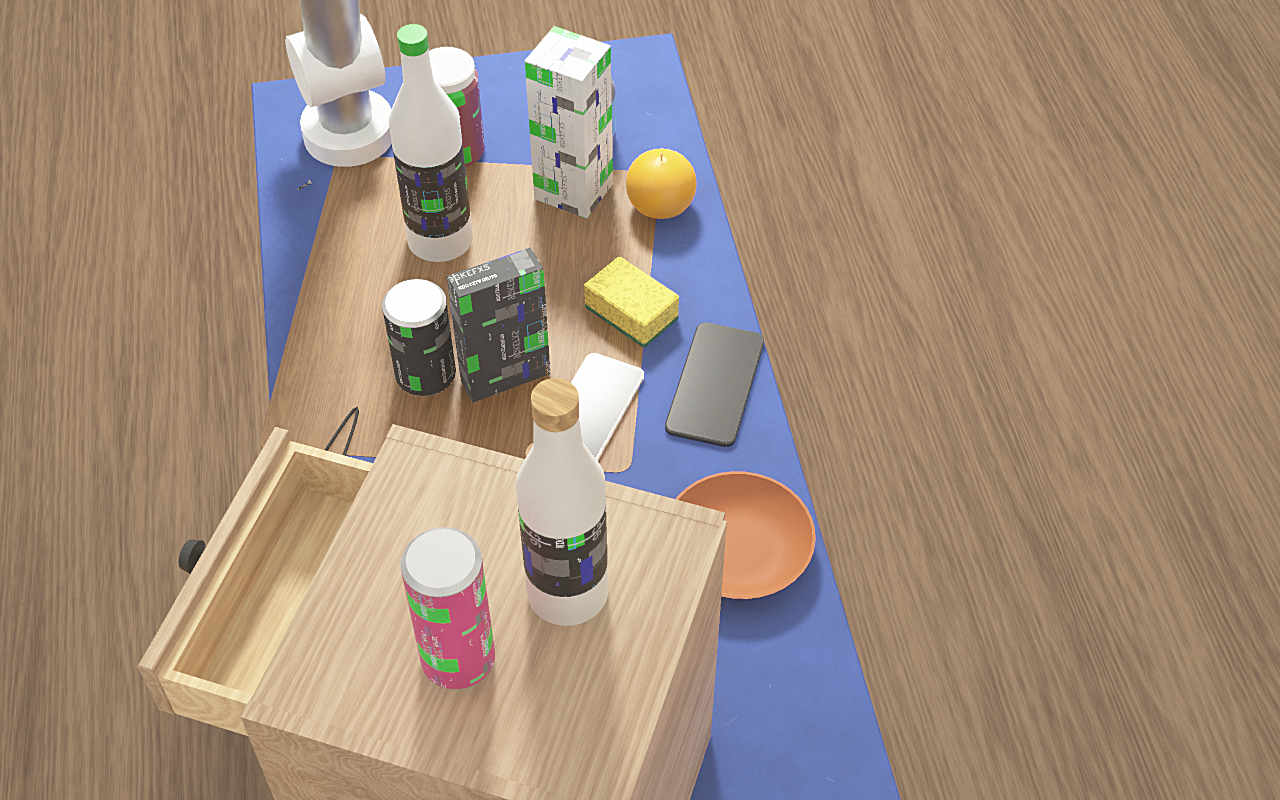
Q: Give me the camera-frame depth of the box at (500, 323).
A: 1.70 m
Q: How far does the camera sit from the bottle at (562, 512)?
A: 1.08 m
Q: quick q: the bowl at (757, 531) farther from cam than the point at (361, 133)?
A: no
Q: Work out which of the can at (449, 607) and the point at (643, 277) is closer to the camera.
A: the can at (449, 607)
